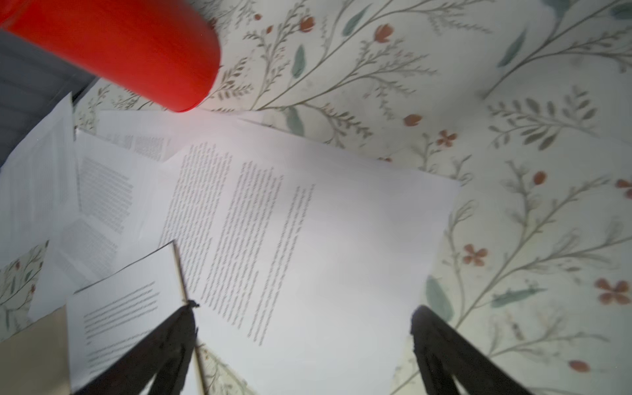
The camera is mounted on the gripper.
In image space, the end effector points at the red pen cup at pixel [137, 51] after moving up.
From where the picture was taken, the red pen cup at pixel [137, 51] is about 18.7 cm away.
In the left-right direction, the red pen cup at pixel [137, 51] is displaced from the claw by 13.9 cm to the left.
